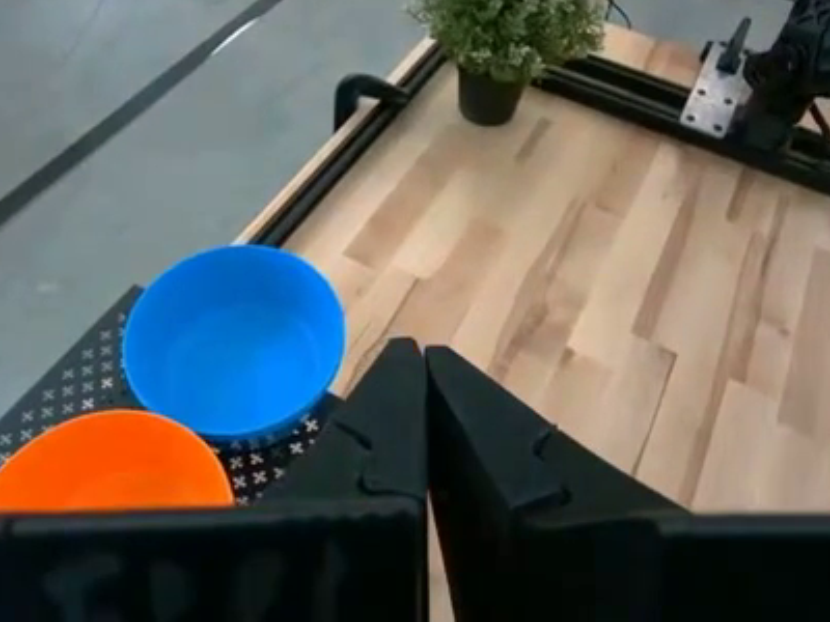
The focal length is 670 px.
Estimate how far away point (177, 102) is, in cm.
208.5
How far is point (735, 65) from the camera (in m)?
0.795
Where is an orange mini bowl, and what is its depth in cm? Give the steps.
Pixel: (121, 459)
Edge pixels: (3, 464), (217, 457)
Apparent size = sqrt((217 - 3)^2 + (464 - 457)^2) = 214 px
Real size ≈ 10.1 cm
Depth = focal length * real size / apparent size = 670 * 10.1 / 214 = 31.6 cm
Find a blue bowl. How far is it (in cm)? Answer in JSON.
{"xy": [235, 320], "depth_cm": 41.1}
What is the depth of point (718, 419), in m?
0.544
